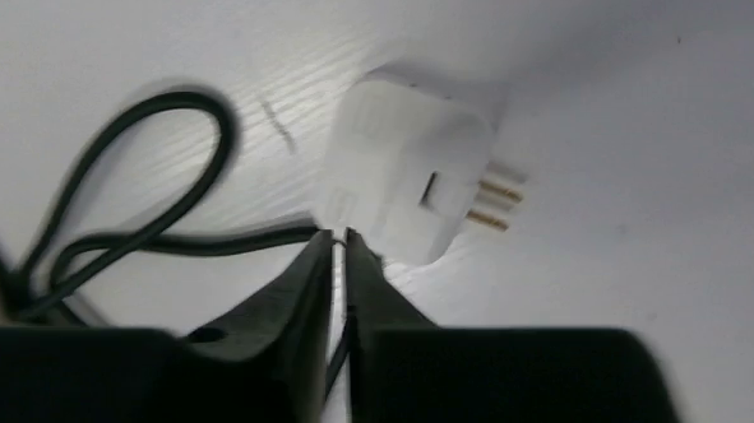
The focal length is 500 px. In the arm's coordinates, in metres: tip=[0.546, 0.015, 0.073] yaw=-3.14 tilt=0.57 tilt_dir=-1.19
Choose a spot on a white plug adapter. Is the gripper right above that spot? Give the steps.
White plug adapter: at (406, 158)
Spot straight below the gripper: (368, 192)
Offset right in the picture ≈ 0.014 m
Offset up in the picture ≈ 0.015 m
Picture right, in the arm's axes = (cos(yaw), sin(yaw)) = (cos(-3.14), sin(-3.14)) = (-1.000, -0.002)
Picture up, in the arm's axes = (-sin(yaw), cos(yaw)) = (0.002, -1.000)
Move = offset right · picture right + offset up · picture up = 0.014 · (-1.000, -0.002) + 0.015 · (0.002, -1.000) = (-0.014, -0.015) m
Target = tip + move = (0.546, 0.015) + (-0.014, -0.015) = (0.532, 0.000) m
Length of the move = √((-0.014)² + (-0.015)²) = 0.021 m
Lined up (within 0.02 m)? 0.021 ≥ 0.02, so no
